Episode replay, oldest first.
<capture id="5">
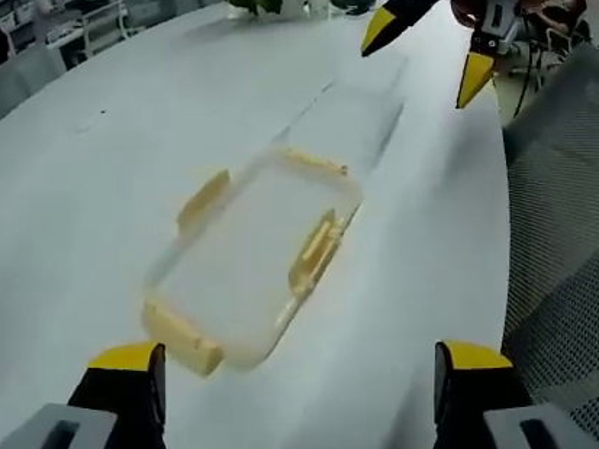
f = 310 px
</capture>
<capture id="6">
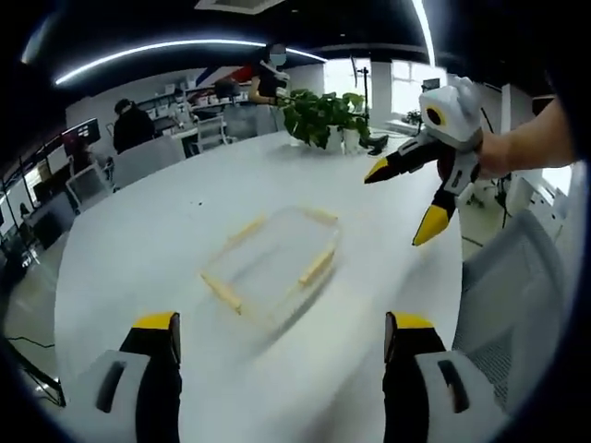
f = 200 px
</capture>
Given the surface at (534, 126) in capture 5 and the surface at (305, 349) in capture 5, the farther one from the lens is the surface at (534, 126) in capture 5.
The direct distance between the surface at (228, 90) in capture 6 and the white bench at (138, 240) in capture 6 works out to 4778 millimetres.
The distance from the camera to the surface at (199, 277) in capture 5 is 212 millimetres.
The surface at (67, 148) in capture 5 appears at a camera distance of 361 millimetres.
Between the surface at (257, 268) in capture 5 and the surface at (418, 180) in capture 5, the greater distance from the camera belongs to the surface at (418, 180) in capture 5.
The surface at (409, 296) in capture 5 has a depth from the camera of 193 millimetres.
